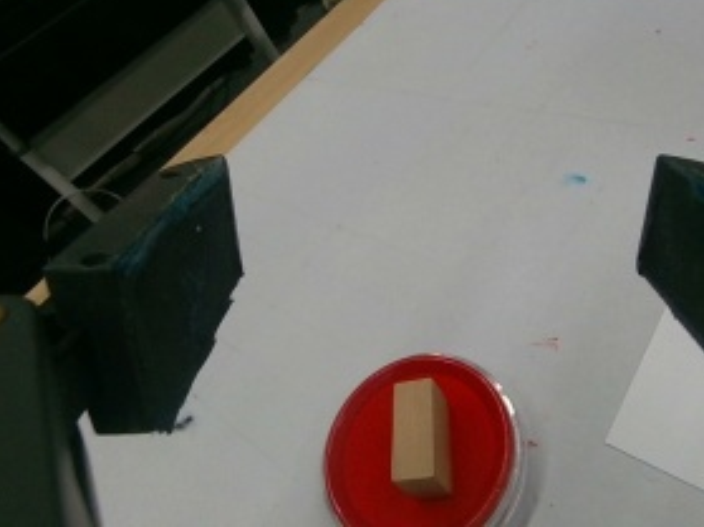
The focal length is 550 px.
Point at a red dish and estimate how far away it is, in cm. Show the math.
Pixel: (369, 503)
Endpoints: (329, 441), (516, 441)
Apparent size = 516 − 329 = 187 px
True size ≈ 7.5 cm
Depth = focal length × true size ÷ apparent size = 550 × 7.5 ÷ 187 = 22.1 cm
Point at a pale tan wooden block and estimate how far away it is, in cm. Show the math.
Pixel: (420, 467)
Endpoints: (421, 379), (421, 495)
Apparent size = 495 − 379 = 116 px
True size ≈ 3.8 cm
Depth = focal length × true size ÷ apparent size = 550 × 3.8 ÷ 116 = 18.0 cm
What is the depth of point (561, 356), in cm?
22.7
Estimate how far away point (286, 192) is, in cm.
36.7
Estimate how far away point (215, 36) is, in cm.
169.4
